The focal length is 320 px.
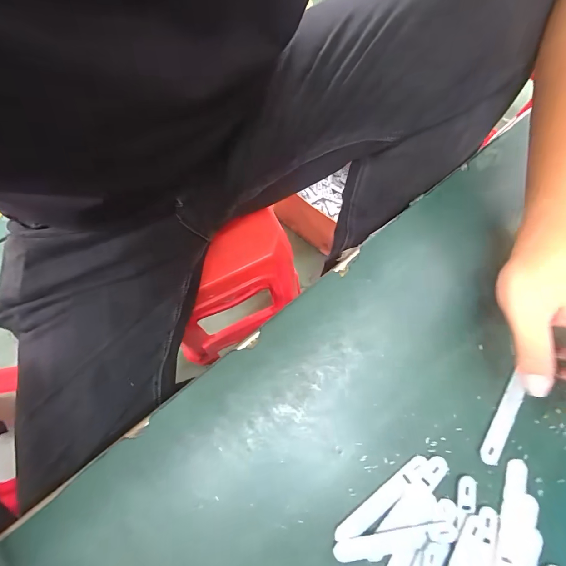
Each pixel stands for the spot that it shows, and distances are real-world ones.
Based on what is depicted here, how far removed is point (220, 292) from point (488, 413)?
16.65 inches

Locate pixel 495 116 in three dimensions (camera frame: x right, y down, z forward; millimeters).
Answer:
(215, -169, 326)

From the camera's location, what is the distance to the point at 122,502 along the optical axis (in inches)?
10.23

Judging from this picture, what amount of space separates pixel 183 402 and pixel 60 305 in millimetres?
208

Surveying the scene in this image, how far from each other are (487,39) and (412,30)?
6.3 cm

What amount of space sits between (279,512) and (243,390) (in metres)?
0.098

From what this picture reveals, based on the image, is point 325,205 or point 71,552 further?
point 325,205

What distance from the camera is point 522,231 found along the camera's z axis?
276 mm

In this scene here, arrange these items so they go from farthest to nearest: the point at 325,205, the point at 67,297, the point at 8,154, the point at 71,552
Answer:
the point at 325,205 > the point at 67,297 > the point at 71,552 > the point at 8,154

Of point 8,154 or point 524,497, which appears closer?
point 8,154

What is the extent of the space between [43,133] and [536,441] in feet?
1.414

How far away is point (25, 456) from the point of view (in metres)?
0.363

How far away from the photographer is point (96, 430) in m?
0.366

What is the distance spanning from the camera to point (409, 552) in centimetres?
24.9

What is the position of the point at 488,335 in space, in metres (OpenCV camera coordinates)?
(0.191, 0.049, 0.300)

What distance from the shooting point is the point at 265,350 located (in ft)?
0.954

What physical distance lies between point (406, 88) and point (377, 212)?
14.8 cm

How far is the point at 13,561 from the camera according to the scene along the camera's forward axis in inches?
9.68

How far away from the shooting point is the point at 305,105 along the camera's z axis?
343 mm

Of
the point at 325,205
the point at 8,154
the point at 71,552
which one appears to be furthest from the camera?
the point at 325,205

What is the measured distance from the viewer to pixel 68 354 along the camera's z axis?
0.363 metres

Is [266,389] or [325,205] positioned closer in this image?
[266,389]

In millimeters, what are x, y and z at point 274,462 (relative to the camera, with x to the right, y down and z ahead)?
(-7, 150, 269)
